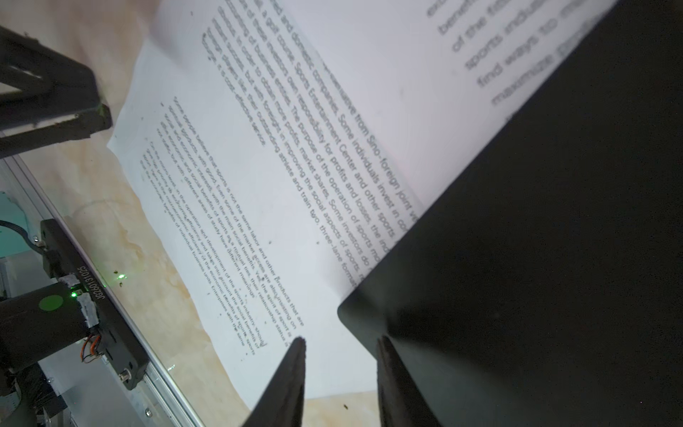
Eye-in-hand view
Could you estimate how far point (342, 59) is from the camera?
That's 8.8 cm.
What's the z-distance of point (374, 347) from the camera?
Approximately 11.0 cm.
Report the point-to-point distance between point (513, 225) and point (334, 382).
roughly 11.4 cm
What's the depth of point (513, 225) in this frame?
Maybe 7.5 cm.
From the camera, how far is point (334, 382)?
I'd estimate 13.0 cm.
What depth does the camera see point (274, 272) at?
Point (274, 272) sits about 13.0 cm away.
